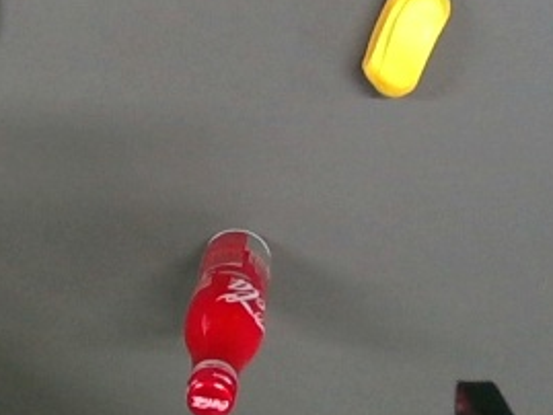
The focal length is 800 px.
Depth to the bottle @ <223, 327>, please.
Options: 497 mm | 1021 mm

497 mm

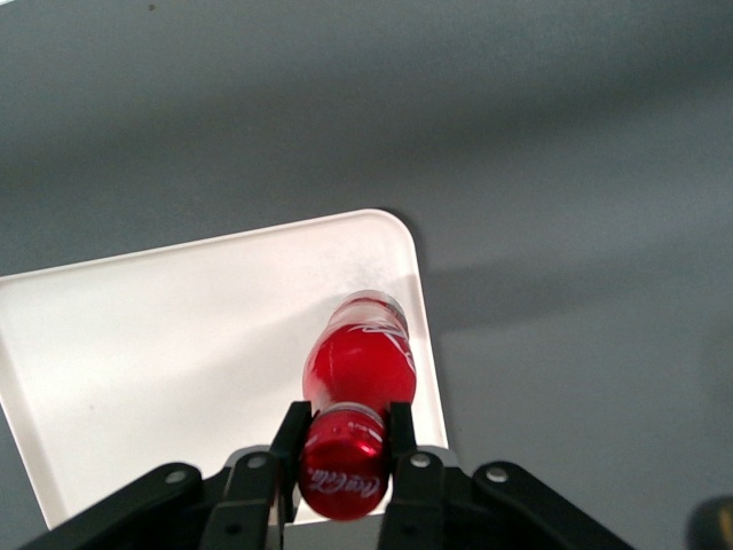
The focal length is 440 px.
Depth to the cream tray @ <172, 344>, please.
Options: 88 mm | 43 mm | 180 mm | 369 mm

369 mm

